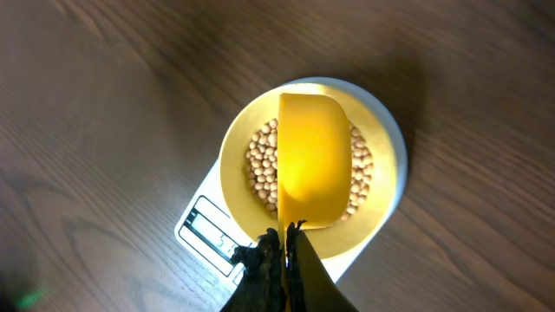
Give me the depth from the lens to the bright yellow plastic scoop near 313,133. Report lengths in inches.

about 4.6 inches

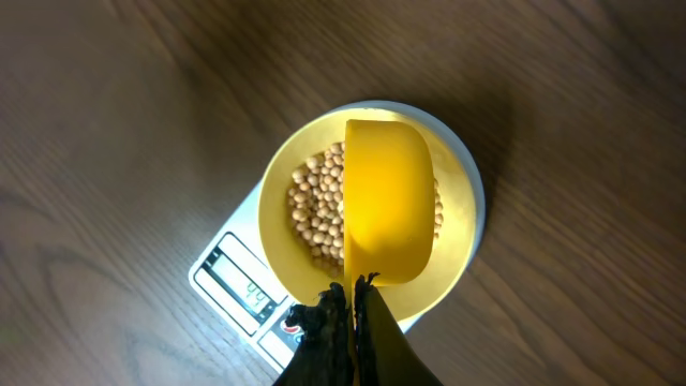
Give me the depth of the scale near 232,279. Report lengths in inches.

about 10.6 inches

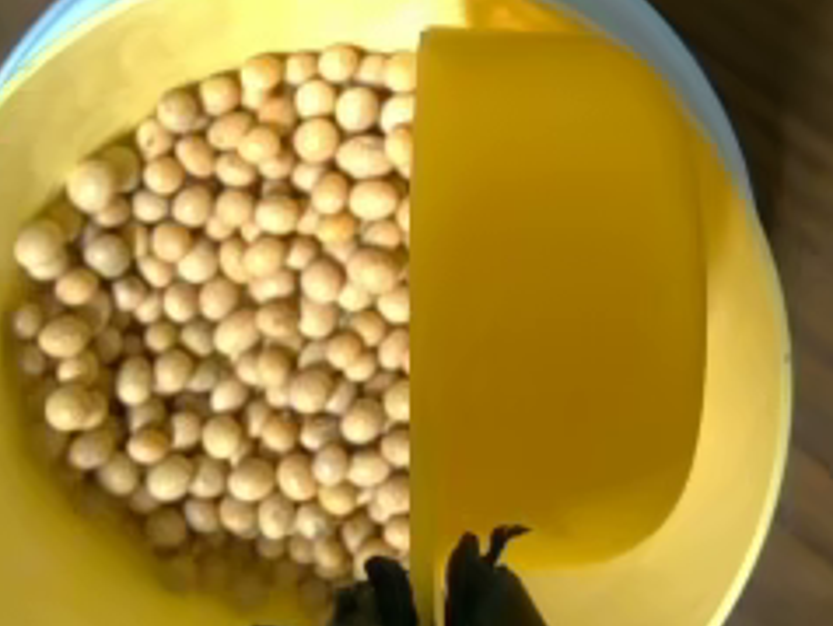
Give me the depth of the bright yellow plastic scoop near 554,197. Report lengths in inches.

about 4.7 inches

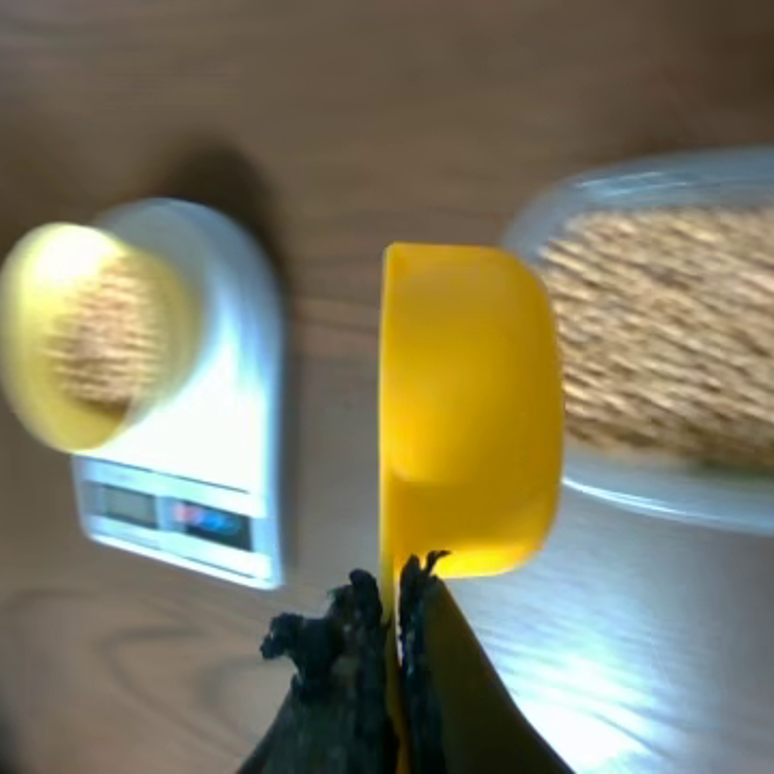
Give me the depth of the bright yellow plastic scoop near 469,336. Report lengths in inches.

about 4.5 inches

